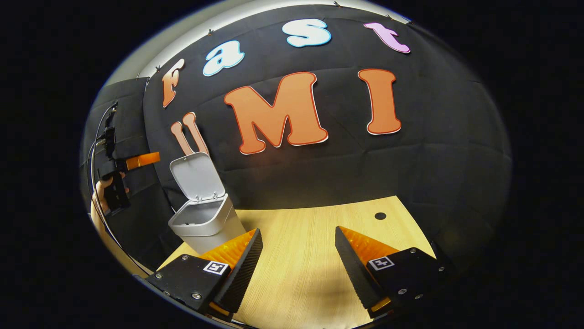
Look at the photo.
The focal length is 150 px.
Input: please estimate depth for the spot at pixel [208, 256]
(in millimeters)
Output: 80 millimetres
